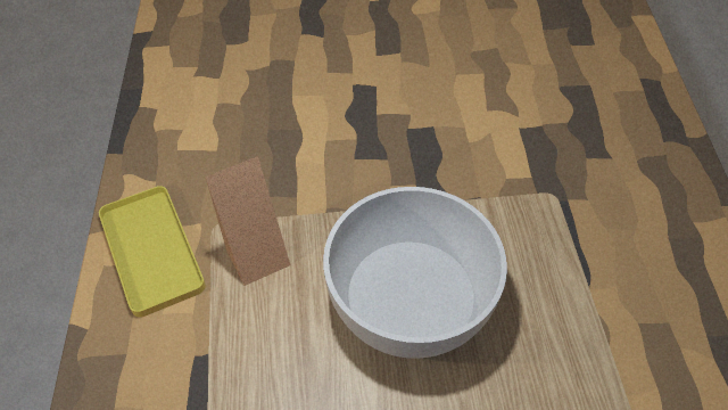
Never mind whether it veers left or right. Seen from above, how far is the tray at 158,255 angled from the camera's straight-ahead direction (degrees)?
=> 26
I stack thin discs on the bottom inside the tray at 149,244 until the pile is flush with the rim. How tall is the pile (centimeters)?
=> 1
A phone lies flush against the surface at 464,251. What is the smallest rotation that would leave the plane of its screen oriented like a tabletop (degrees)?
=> 66
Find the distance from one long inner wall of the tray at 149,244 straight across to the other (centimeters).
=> 7
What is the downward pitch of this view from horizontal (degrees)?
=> 53
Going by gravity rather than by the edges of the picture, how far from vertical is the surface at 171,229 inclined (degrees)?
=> 90
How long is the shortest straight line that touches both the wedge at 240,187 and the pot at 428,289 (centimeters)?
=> 6
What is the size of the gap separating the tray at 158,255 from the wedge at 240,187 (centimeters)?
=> 3
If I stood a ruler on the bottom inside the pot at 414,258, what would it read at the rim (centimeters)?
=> 7
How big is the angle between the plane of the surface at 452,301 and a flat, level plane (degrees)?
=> 0
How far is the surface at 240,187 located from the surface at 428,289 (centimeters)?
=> 21
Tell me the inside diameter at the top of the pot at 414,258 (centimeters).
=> 16
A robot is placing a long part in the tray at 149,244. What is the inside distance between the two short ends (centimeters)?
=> 14
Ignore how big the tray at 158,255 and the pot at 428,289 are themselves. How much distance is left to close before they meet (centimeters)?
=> 13
